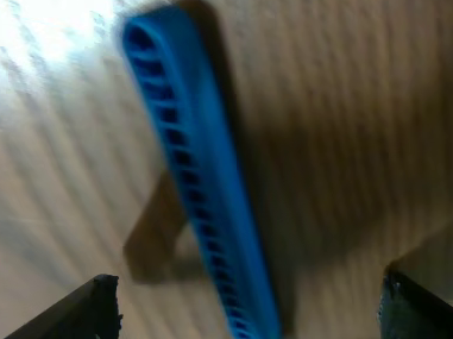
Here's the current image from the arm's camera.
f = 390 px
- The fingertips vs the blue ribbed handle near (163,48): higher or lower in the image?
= lower
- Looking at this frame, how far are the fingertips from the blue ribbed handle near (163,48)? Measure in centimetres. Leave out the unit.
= 6.3
